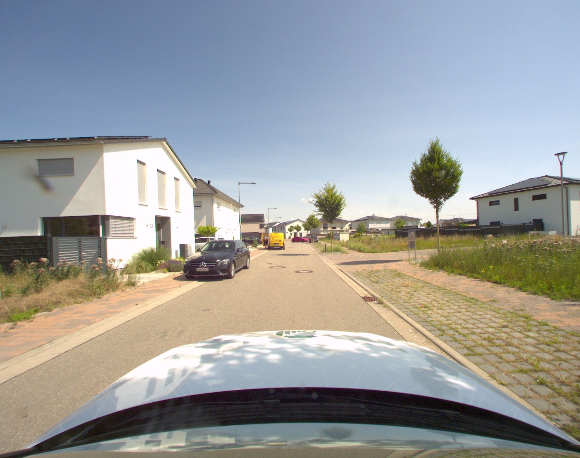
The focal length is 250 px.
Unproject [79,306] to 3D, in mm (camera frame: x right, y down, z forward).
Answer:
(-4727, 1717, 5600)

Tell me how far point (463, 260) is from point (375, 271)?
2941 millimetres

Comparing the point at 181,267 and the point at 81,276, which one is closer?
the point at 81,276

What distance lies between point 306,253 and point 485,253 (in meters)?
15.8

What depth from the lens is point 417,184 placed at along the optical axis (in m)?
13.4

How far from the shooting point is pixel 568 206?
92.4 feet

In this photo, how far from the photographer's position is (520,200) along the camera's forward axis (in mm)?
32731

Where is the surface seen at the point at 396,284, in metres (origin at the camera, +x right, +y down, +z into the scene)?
(3.05, 1.60, 7.13)

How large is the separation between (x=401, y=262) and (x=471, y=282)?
5.38 meters

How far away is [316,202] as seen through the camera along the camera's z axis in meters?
21.0

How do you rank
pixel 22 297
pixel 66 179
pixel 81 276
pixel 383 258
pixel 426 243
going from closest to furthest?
1. pixel 22 297
2. pixel 81 276
3. pixel 66 179
4. pixel 383 258
5. pixel 426 243

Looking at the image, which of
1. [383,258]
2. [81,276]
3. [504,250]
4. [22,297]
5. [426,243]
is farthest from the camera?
[426,243]

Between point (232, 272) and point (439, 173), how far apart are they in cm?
1081

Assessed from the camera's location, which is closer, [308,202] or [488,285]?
[488,285]

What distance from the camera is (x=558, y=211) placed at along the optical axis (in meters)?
29.0

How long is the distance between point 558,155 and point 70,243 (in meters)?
23.7

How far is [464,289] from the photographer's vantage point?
610 cm

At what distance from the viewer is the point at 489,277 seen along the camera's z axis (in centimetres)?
697

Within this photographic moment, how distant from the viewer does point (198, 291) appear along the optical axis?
23.5ft

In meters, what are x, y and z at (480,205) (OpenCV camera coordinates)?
(29.09, -3.51, 37.95)

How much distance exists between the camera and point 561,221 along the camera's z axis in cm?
2877

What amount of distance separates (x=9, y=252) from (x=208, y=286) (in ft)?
22.2

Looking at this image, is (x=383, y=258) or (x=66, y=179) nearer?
(x=66, y=179)
